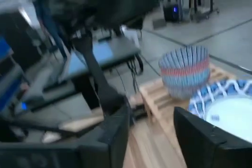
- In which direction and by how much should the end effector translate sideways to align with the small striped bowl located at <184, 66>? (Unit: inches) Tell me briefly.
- About 3.5 inches to the right.
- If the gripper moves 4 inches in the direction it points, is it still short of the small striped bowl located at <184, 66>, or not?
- Yes
